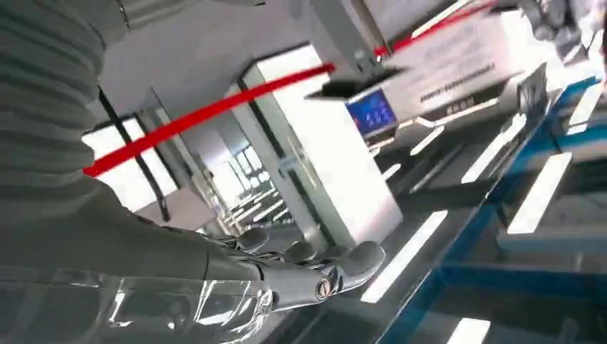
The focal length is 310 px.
So how much further back is the surface at (429, 17) than the white pillar at (322, 150), then?
2.40 meters.
I'd like the distance from the camera to the surface at (233, 141).
4.32 meters.
Report the point-to-point distance between the white pillar at (322, 150) and the surface at (367, 201).
0.89 meters.
What is the direct line distance between the surface at (308, 226) and the surface at (305, 143)?
1.21 meters.
Quick one: how much further out is the surface at (261, 156) than the surface at (305, 143)?
0.63 meters.
the surface at (367, 201) further than 3 meters from cam
Reply YES or NO.
YES.
Let me know the depth of the surface at (308, 226).
4.30 meters.
If you stretched a string from the surface at (259, 122) straight to the surface at (261, 156), how long would it be?
0.49 meters.
